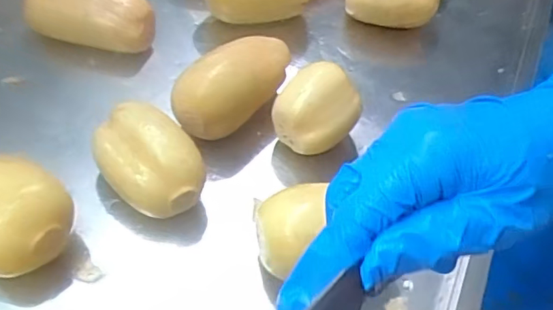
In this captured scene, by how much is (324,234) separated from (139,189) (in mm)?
242

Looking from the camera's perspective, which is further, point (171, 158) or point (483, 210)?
point (171, 158)

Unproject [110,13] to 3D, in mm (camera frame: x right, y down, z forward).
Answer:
(-167, -142, 539)

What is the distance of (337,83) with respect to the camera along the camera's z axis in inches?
18.78

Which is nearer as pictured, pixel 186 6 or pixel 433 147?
pixel 433 147

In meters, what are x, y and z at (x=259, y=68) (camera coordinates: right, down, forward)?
(-0.016, -0.082, 0.503)

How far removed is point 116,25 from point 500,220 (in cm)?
44.7

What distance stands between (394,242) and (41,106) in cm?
43.0

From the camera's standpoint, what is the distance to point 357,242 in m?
0.212

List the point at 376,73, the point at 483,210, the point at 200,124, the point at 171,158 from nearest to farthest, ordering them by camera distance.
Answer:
the point at 483,210 < the point at 171,158 < the point at 200,124 < the point at 376,73

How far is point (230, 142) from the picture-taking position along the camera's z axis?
50.9 centimetres

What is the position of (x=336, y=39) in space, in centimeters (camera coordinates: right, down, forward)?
(7.1, -13.6, 63.1)

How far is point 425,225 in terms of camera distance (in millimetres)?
209

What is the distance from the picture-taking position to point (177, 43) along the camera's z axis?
609 mm

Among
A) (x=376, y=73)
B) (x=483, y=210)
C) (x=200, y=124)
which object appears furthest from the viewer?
(x=376, y=73)

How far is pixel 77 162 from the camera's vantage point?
19.50 inches

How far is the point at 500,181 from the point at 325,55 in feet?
1.390

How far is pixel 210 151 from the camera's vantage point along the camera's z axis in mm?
500

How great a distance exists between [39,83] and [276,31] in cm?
26.1

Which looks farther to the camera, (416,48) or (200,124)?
(416,48)

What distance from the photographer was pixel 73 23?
53.8 cm

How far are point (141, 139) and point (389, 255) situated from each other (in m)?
0.275

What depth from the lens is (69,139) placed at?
50.9cm
